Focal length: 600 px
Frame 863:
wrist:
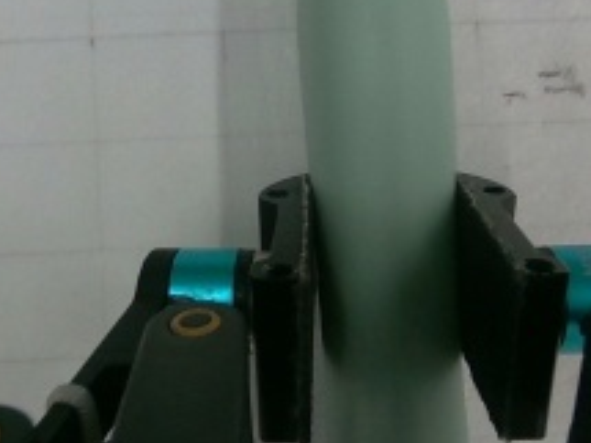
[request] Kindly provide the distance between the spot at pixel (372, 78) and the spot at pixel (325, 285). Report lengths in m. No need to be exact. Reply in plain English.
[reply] Somewhere around 0.03m.
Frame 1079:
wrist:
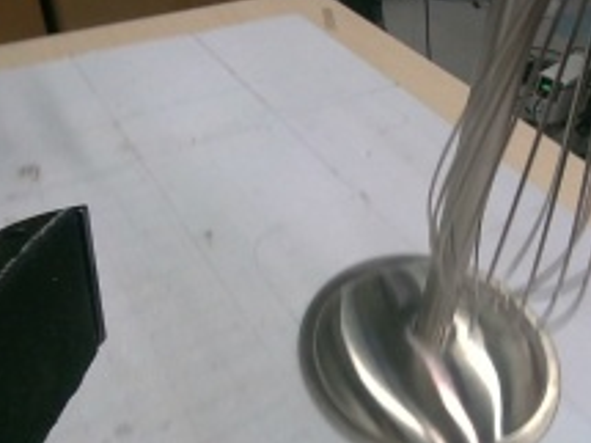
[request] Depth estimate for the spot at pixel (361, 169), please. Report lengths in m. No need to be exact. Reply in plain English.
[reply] That's 0.47m.
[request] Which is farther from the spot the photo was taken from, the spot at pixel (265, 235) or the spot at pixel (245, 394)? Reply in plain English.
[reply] The spot at pixel (265, 235) is further away.
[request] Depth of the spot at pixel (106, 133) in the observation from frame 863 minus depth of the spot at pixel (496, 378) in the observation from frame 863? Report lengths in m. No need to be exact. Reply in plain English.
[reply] 0.04m farther.
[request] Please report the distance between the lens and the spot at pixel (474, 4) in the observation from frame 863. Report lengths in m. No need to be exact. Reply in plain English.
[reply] Estimated at 0.11m.
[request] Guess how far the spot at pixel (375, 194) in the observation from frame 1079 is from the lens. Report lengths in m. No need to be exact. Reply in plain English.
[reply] Close to 0.45m.
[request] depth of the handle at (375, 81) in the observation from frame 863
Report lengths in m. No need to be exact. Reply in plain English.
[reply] About 0.08m from the camera.
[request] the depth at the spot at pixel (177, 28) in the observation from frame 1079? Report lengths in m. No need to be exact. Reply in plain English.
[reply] Somewhere near 0.69m.
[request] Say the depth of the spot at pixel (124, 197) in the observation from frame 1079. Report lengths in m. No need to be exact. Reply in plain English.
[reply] I'd say 0.44m.
